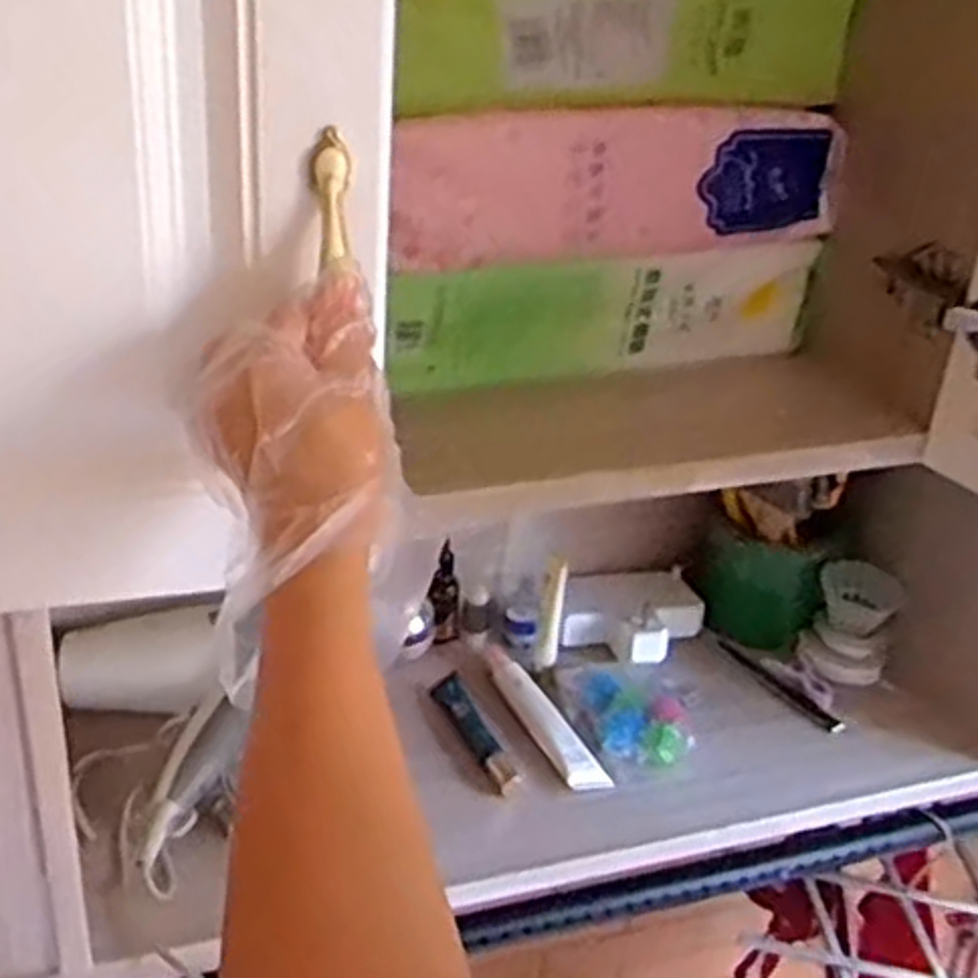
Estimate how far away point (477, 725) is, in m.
0.888
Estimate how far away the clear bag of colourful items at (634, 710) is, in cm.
91.1
